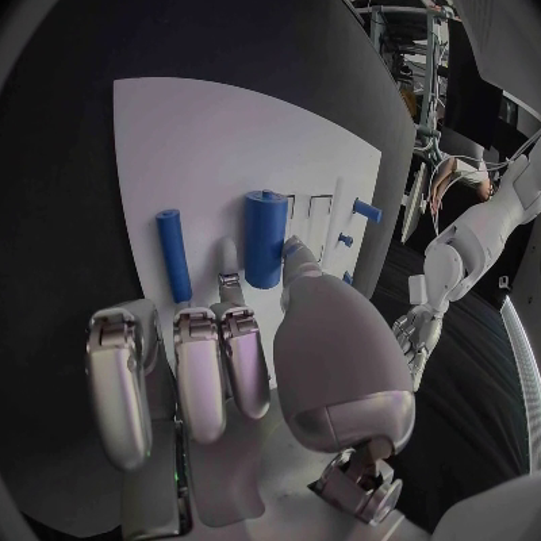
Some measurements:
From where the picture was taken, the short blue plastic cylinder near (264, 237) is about 0.13m away.
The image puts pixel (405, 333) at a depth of 0.31m.
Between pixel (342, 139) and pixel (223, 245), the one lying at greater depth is pixel (342, 139).
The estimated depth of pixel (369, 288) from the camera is 0.64m.
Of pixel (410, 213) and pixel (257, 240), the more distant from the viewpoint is pixel (410, 213).
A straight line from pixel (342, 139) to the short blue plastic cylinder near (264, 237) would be 0.16m long.
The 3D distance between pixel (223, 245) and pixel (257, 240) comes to 0.03m.
